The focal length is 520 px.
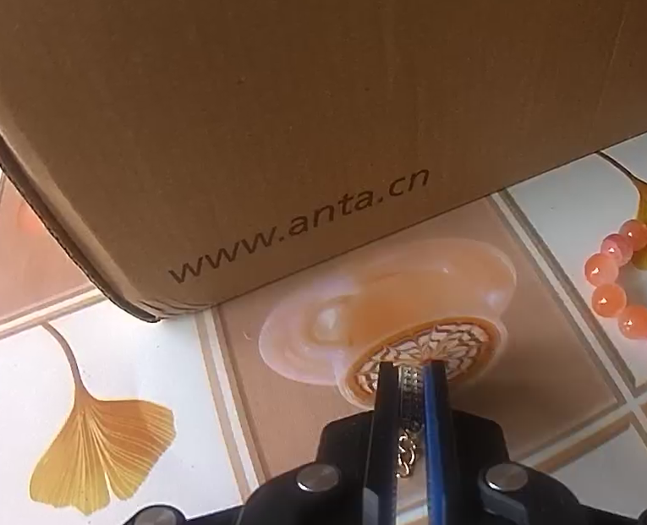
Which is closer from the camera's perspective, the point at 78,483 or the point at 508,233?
the point at 78,483

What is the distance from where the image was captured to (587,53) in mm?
121

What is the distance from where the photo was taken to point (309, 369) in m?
0.136

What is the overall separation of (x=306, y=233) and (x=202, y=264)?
0.097 ft

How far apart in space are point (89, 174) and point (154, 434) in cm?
7.2

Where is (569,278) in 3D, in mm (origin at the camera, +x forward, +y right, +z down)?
(138, 71, 5)

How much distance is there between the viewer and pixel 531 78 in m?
0.123

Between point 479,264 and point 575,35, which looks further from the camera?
point 479,264

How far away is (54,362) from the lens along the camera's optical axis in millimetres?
150

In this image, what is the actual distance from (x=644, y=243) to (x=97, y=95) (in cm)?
14.8

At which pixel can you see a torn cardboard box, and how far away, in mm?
(324, 52), 98 mm

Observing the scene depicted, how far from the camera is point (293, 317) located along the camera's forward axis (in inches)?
5.76

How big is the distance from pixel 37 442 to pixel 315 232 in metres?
0.107

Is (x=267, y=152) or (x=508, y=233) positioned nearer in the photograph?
(x=267, y=152)

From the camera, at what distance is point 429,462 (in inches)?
3.32

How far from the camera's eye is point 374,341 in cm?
13.8

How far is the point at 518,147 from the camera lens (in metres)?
0.144

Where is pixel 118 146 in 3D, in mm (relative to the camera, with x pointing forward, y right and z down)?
(98, -42, -23)

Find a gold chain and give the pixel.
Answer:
[408,458]
